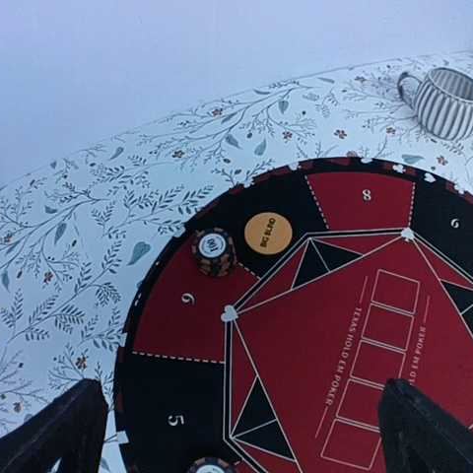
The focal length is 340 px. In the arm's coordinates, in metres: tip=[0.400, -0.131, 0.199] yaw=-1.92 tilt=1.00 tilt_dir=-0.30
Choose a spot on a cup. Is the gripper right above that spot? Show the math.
Cup: at (448, 101)
Spot straight below the gripper: (260, 412)
Gap right in the picture ≈ 0.249 m
Gap up in the picture ≈ 0.311 m
Picture right, in the arm's axes = (cos(yaw), sin(yaw)) = (cos(-1.92), sin(-1.92)) = (-0.342, -0.940)
Picture up, in the arm's axes = (-sin(yaw), cos(yaw)) = (0.940, -0.342)
Move = gap right × picture right + gap up × picture up = 0.249 × (-0.342, -0.940) + 0.311 × (0.940, -0.342) = (0.207, -0.340) m
Target = tip + move = (0.400, -0.131) + (0.207, -0.340) = (0.607, -0.471) m
Distance to move = √(0.207² + (-0.340)²) = 0.398 m
Lined up (within 0.02 m)? 0.398 ≥ 0.02, so no
